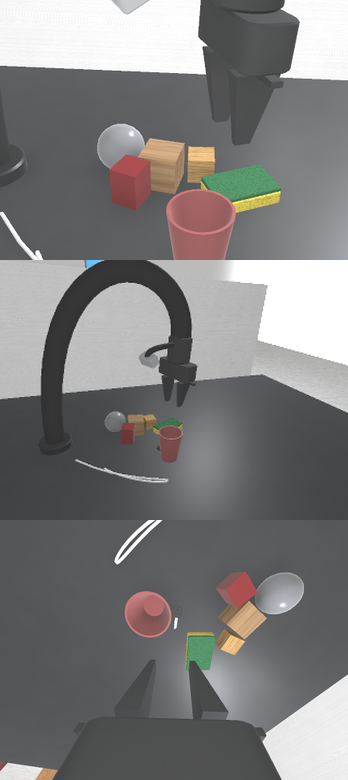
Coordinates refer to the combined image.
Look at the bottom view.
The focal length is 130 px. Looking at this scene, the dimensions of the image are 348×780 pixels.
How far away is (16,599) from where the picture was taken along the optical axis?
25.2 cm

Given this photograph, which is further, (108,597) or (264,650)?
(264,650)

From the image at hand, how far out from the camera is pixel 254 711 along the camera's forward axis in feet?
1.433

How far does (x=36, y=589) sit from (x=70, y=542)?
111 mm

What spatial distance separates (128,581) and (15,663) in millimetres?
347

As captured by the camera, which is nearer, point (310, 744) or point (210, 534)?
point (210, 534)

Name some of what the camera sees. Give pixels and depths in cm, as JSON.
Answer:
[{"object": "sponge", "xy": [199, 649], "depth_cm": 28.8}, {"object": "block", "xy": [236, 589], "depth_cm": 20.8}, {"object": "ball", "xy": [279, 593], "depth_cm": 20.4}, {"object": "key", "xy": [176, 614], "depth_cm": 27.2}, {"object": "cup", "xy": [148, 614], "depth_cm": 26.8}]

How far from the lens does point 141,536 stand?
0.690 feet

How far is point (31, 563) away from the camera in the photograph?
0.742ft

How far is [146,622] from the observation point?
241mm

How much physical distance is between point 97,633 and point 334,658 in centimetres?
58.5

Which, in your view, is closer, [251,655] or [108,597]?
[108,597]

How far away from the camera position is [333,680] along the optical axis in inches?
14.96

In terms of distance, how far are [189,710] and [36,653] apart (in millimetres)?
431

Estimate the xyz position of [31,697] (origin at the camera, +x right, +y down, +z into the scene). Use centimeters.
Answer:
(-40.2, 13.4, 37.5)

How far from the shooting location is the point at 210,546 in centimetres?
22.3

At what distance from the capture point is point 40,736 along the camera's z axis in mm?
463

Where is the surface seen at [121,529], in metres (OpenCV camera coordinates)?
(-0.082, -0.191, 0.209)
